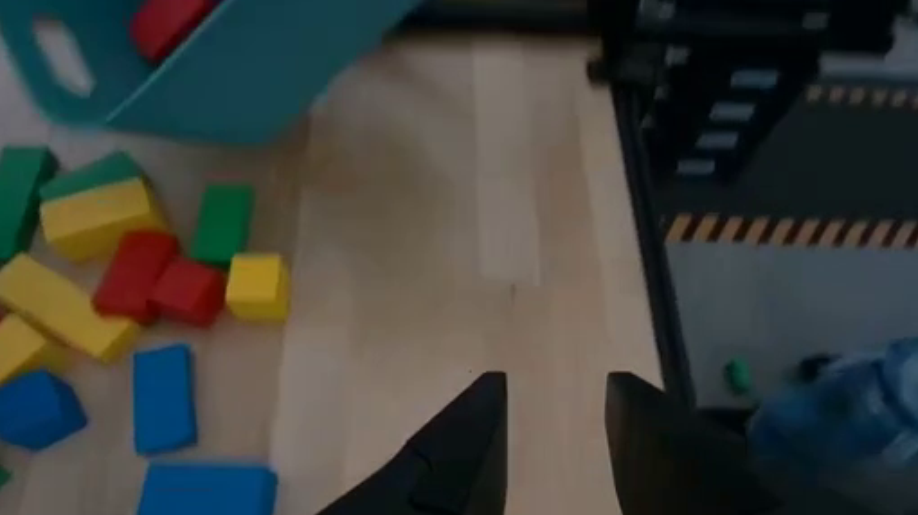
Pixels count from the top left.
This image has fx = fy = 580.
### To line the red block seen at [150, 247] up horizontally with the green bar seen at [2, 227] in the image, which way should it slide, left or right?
left

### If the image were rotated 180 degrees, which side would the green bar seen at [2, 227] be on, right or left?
right

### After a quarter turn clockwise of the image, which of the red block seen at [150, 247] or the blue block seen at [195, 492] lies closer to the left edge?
the blue block

